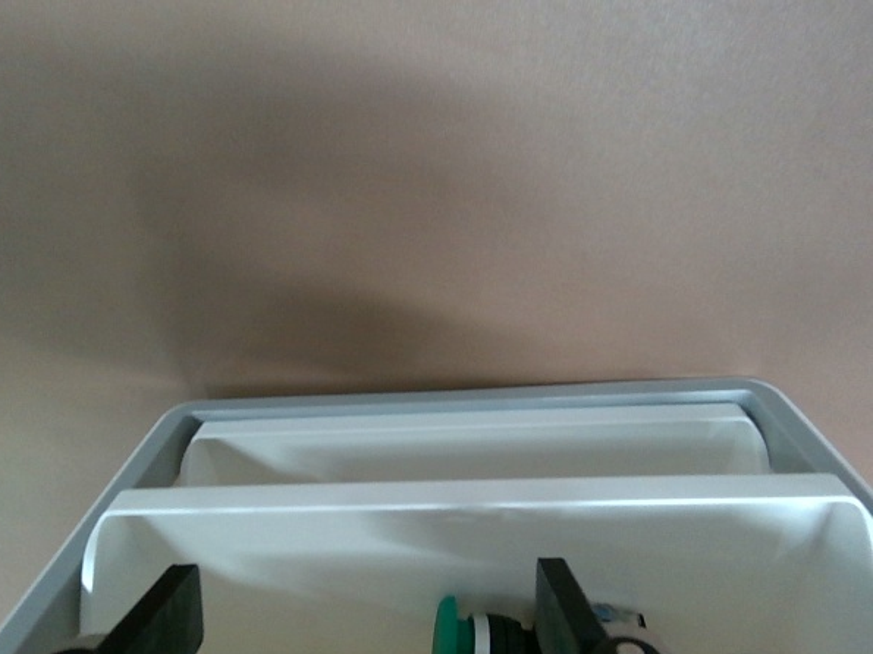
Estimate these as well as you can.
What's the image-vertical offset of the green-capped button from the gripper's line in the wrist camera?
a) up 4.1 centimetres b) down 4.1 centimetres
b) down 4.1 centimetres

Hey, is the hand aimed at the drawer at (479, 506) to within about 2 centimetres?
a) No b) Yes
a) No

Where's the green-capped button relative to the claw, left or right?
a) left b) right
b) right

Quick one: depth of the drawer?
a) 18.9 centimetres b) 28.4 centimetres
a) 18.9 centimetres

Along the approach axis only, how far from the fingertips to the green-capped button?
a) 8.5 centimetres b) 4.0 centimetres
b) 4.0 centimetres

